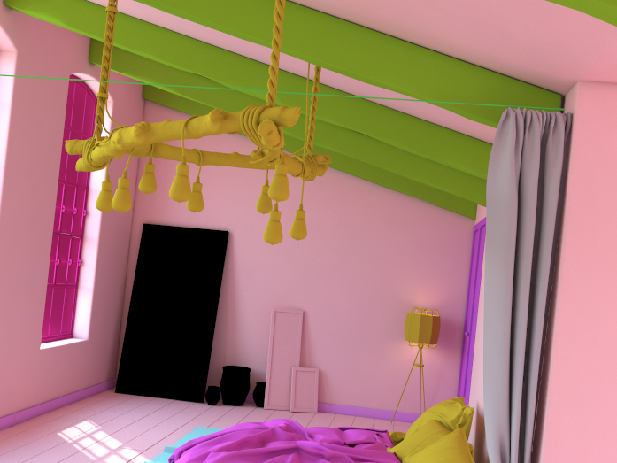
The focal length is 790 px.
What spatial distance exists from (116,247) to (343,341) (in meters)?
3.14

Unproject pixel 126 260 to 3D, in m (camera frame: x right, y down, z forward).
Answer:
(-2.41, 0.39, 10.45)

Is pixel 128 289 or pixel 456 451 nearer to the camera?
pixel 456 451

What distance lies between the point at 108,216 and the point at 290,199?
231cm

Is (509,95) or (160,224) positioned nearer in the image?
(509,95)

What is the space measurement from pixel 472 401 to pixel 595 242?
425 centimetres

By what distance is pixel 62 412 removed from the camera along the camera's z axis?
8497 mm

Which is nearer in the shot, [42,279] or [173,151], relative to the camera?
[173,151]

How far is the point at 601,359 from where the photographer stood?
391 cm

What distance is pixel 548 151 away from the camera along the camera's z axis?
407 cm

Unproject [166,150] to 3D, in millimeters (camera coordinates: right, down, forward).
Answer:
(-826, -469, 4623)

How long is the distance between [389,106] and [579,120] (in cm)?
258

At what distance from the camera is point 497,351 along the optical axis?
4088 millimetres

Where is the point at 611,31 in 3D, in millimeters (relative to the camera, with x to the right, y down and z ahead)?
(1254, -828, 3249)

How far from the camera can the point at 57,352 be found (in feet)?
28.3

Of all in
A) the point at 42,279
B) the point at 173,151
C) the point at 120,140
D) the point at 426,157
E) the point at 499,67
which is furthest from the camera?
the point at 42,279

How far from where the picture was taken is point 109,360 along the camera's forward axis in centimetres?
1017

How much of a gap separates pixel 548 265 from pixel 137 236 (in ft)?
24.3

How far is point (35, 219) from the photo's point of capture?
7883 mm

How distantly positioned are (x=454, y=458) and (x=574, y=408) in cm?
196

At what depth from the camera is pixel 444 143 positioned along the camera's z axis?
6.40 m

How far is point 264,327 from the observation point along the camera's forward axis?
1024cm

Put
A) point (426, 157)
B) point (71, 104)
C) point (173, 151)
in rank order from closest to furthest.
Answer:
point (173, 151) < point (426, 157) < point (71, 104)
